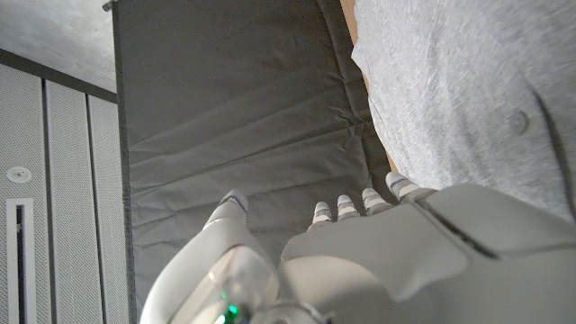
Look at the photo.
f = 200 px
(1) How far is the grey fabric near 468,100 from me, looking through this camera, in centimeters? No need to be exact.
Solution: 14 cm
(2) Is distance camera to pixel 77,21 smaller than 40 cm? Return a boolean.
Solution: False
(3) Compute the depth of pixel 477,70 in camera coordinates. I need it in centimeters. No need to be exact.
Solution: 13 cm
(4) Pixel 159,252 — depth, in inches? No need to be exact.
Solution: 24 in
